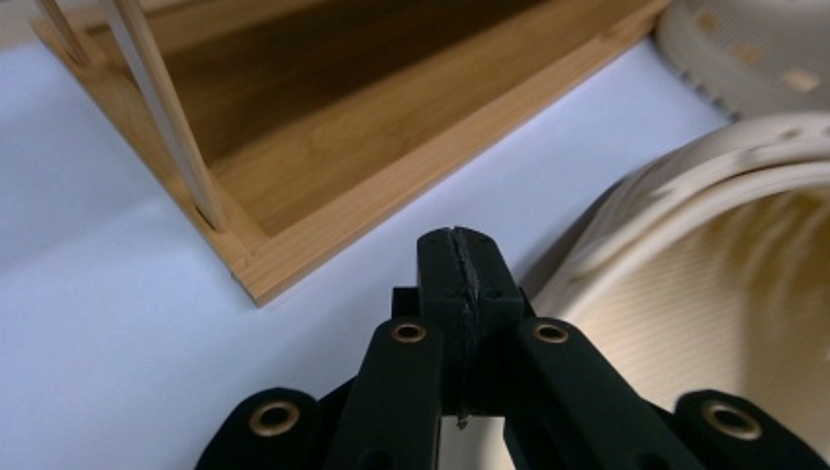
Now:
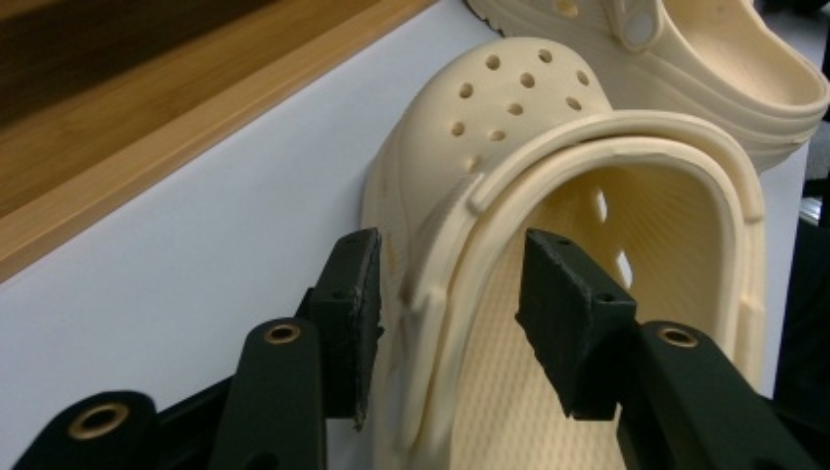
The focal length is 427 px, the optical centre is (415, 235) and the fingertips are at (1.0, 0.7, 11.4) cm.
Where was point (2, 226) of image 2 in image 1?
[278, 243]
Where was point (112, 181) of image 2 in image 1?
[366, 210]
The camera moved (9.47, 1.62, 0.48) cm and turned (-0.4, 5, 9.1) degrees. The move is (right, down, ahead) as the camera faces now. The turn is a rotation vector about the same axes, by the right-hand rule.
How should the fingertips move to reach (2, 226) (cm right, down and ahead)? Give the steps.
Match in image 1: (278, 243)
Lens distortion: small
Corrected for the turn = (278, 243) rotated by (0.4, -5, -9.1) degrees = (239, 266)
Shift in x = 239 - 2 = 237 px
Pixels from centre = 239 - 415 = -176 px
Depth = (focal length * move right - pixels from centre * move ahead) / shift = (427 * 9.47 - (-176) * 0.48) / 237 = (4043.69 - (-84.48)) / 237 = 4128.17 / 237 = 17.4 cm
Right of the camera ≈ -17.0 cm
Down from the camera ≈ -0.4 cm
Offset = (right, down, depth) - fingertips = (-17.0, -0.4, 17.4) - (1.0, 0.7, 11.4) = (-18.0, -1.1, 6.0) cm
Would the fingertips close on that exact spot? no
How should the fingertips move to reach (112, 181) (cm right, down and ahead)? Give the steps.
Match in image 1: (366, 210)
Lens distortion: small
Corrected for the turn = (366, 210) rotated by (0.4, -5, -9.1) degrees = (324, 218)
Shift in x = 324 - 112 = 212 px
Pixels from centre = 324 - 415 = -91 px
Depth = (focal length * move right - pixels from centre * move ahead) / shift = (427 * 9.47 - (-91) * 0.48) / 212 = (4043.69 - (-43.68)) / 212 = 4087.37 / 212 = 19.3 cm
Right of the camera ≈ -13.9 cm
Down from the camera ≈ -2.5 cm
Offset = (right, down, depth) - fingertips = (-13.9, -2.5, 19.3) - (1.0, 0.7, 11.4) = (-14.9, -3.2, 7.9) cm
Would the fingertips close on that exact spot? no
